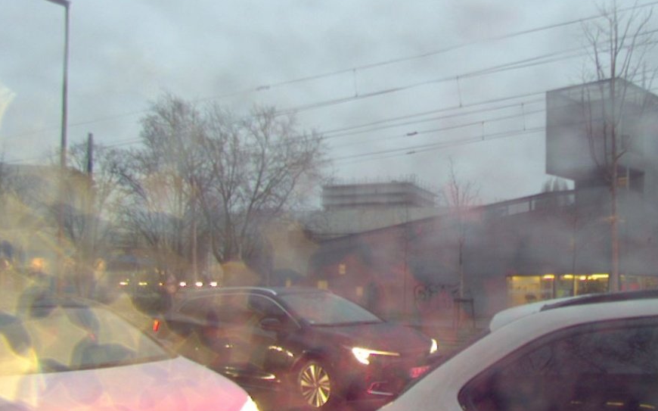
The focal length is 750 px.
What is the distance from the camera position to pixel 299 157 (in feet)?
261

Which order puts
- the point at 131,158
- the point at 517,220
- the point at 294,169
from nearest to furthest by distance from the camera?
the point at 517,220
the point at 131,158
the point at 294,169

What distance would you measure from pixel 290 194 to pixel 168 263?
19.3 metres

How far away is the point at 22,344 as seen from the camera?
22.8ft

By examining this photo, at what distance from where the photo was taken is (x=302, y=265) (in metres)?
60.7

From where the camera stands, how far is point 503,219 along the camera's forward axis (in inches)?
1837

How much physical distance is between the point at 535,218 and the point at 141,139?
36.5 metres

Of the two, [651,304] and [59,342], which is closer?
[651,304]

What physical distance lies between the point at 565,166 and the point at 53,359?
4110 centimetres

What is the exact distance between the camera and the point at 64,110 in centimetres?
2065

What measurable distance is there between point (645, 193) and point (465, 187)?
22604mm

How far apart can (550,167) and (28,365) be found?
41.6 m

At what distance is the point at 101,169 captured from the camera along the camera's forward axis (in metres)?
76.8

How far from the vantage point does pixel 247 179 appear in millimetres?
74798

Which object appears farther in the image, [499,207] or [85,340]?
[499,207]

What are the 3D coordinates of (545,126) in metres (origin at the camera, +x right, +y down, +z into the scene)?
(13.09, -4.59, 44.98)

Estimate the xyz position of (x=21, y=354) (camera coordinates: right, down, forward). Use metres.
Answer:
(-2.71, 1.29, 6.89)

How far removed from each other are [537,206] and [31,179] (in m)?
51.0

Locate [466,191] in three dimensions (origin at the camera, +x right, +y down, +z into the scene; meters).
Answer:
(4.79, -0.45, 25.91)

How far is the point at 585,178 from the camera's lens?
46571 mm

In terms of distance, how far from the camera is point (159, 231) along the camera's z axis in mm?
75577

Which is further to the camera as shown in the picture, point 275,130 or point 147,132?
point 275,130

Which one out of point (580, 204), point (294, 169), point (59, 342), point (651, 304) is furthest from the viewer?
point (294, 169)
